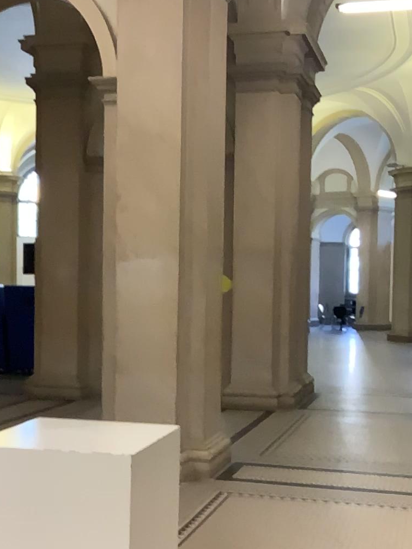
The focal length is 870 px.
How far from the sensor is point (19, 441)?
2963mm

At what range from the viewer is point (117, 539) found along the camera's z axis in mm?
2838

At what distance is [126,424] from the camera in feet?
9.95

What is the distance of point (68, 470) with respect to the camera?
9.50ft
